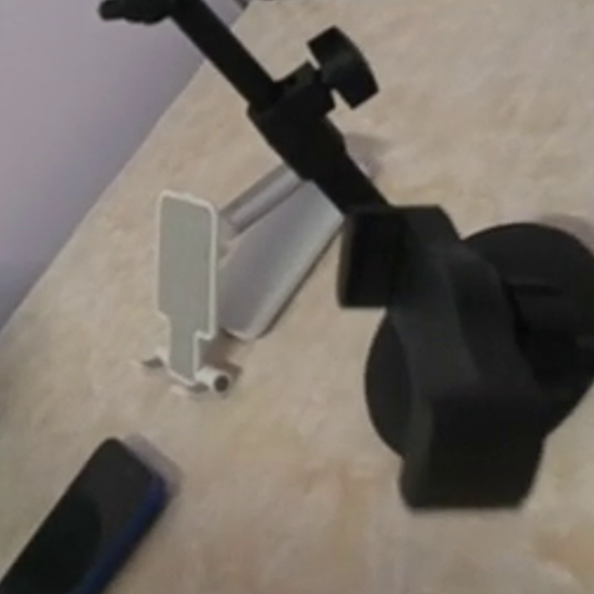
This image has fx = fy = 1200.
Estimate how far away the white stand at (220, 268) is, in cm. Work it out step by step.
Physical span: about 7.8 cm
Endpoints: (157, 226), (281, 310)
Apparent span = sqrt((281 - 157)^2 + (310 - 226)^2) = 150 px
Depth = focal length * physical span / apparent span = 1200 * 7.8 / 150 = 62.4 cm
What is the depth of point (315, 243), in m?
0.603
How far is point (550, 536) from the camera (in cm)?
40.0
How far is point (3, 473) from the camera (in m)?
0.672
